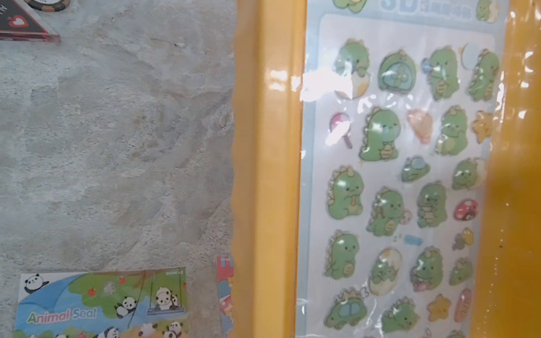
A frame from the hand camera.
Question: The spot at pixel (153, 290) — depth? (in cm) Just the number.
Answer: 22.0

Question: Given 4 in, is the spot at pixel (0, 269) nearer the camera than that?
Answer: No.

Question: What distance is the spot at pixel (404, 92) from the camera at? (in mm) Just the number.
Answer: 157

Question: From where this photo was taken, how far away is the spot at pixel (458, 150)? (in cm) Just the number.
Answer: 17.5

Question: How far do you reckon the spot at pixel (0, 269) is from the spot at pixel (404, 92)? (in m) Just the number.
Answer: 0.231

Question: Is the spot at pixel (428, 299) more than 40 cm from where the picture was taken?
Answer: No.

